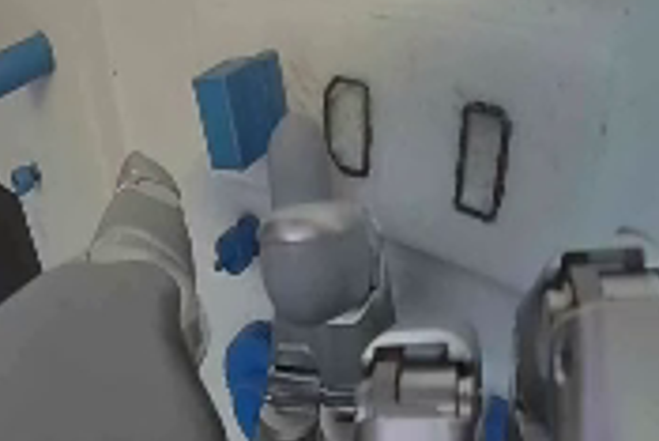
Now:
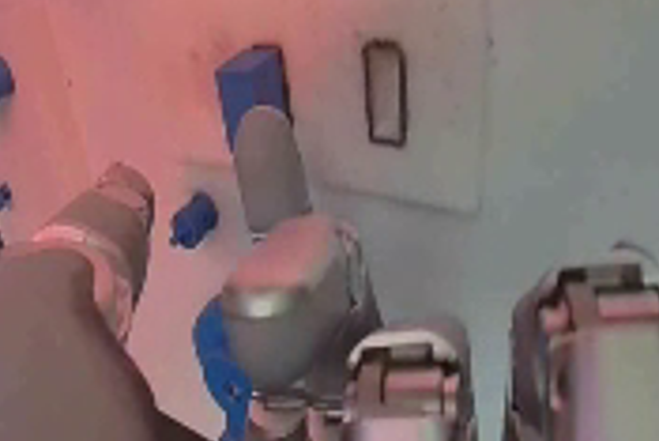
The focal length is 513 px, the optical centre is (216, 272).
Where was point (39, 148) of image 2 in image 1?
[76, 135]
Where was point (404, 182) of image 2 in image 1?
[488, 259]
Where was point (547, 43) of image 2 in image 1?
out of view
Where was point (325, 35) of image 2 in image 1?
[422, 85]
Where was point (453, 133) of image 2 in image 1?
[549, 219]
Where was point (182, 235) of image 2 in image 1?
[227, 259]
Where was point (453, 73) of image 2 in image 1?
[560, 156]
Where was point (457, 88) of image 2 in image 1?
[562, 173]
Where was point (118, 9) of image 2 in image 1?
[180, 6]
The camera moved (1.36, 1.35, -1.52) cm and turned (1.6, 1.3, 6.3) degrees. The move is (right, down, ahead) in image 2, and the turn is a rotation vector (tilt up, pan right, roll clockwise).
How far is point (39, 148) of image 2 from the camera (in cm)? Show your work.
Same point in image 1: (76, 135)
Lens distortion: too large to triangulate
Estimated depth ≈ 24.7 cm
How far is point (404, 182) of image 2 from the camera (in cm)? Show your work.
Same point in image 1: (488, 259)
Lens distortion: too large to triangulate
Estimated depth ≈ 14.1 cm
